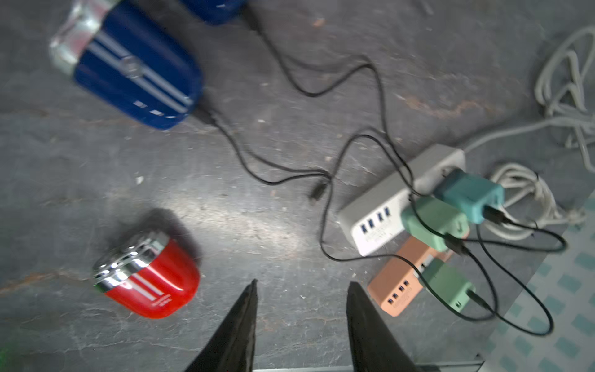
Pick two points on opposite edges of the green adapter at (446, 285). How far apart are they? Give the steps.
Actual size: about 3.8 cm
Opposite edges: (438, 296), (458, 271)
Apparent size = sqrt((458 - 438)^2 + (296 - 271)^2) = 32 px
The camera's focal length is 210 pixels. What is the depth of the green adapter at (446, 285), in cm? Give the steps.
Depth = focal length * actual size / apparent size = 210 * 3.8 / 32 = 24.9 cm
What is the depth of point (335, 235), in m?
0.25
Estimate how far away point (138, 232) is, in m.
0.18
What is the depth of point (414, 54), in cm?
21.3
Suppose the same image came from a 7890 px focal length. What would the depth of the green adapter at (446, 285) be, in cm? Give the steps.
Depth = focal length * actual size / apparent size = 7890 * 3.8 / 32 = 936.9 cm
